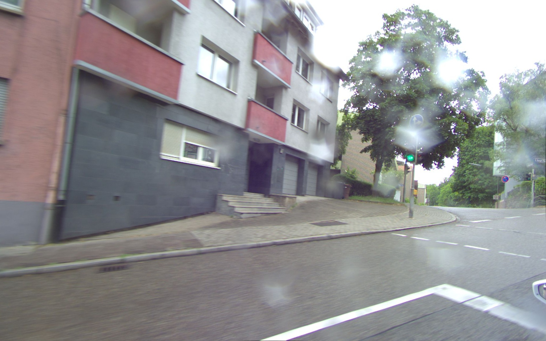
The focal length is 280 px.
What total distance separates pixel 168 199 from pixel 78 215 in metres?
2.36

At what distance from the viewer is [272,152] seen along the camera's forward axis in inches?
524

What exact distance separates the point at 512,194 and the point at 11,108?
36.0m

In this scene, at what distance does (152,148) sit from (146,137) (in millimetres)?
326

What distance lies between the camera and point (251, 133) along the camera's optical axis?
1196cm

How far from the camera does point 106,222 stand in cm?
709

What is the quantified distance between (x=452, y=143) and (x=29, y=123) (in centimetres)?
1928

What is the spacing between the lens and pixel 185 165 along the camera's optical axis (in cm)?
907

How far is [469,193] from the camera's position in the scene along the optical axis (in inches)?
2084

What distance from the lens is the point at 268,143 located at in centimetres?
1337

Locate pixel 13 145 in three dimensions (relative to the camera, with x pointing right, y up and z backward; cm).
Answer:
(-562, 57, -601)

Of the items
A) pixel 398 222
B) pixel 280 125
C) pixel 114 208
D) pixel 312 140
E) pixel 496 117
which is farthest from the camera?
pixel 496 117

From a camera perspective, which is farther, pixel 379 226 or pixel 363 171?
pixel 363 171

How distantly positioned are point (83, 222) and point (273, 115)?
327 inches

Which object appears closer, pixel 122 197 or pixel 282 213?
pixel 122 197

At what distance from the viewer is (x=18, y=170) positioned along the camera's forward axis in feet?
19.9

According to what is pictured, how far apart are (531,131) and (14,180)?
4260cm

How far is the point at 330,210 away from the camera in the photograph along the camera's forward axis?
40.5ft

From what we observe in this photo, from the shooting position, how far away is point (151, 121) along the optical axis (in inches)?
317

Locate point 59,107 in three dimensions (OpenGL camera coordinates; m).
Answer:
(-4.90, 1.41, -6.36)

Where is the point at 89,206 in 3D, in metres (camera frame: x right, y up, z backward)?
(-4.48, -0.78, -6.76)

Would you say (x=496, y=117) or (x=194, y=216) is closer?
(x=194, y=216)

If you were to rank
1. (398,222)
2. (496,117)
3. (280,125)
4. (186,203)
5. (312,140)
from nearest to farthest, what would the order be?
(186,203)
(398,222)
(280,125)
(312,140)
(496,117)
